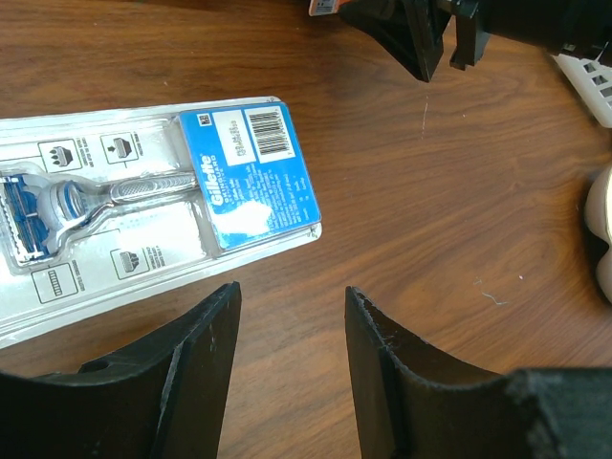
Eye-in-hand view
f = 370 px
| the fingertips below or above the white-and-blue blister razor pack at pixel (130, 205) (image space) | Below. |
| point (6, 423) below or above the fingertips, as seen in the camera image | Below. |
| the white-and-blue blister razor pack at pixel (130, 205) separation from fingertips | 0.112 m. |
